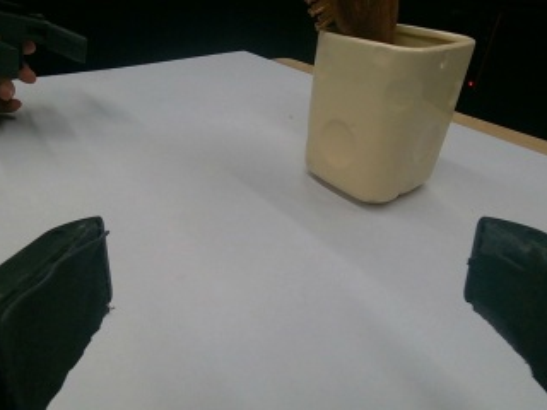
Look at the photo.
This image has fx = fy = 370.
> Looking at this photo, is the cup near (385, 111) or the spot at (180, 82) farther from where the picture was taken?
spot at (180, 82)
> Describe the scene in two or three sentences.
A cream-coloured, rounded-square container holding something brown stands on a white tabletop. Two dark gripper fingers reach in from the lower left and right edges. At the upper left, a hand is partly visible with a dark object, and the background is mostly black.
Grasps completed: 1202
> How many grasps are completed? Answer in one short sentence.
1202 grasps have been completed.
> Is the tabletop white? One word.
Yes
